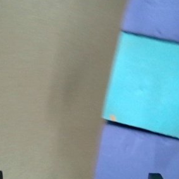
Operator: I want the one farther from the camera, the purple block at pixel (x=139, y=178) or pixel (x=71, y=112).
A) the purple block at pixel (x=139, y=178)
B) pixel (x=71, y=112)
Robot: B
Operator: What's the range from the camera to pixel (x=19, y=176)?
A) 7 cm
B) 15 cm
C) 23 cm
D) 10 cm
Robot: C
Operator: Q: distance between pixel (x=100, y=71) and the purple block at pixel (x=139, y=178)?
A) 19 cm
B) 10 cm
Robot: B
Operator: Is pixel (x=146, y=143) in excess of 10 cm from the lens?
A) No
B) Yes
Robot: B
